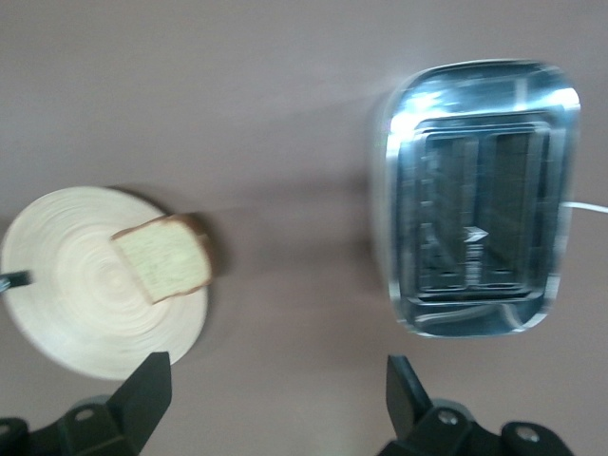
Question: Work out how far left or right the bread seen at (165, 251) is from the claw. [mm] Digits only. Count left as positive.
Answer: +175

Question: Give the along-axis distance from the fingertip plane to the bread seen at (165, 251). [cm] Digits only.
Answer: 33.4

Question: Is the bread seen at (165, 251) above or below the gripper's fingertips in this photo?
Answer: above

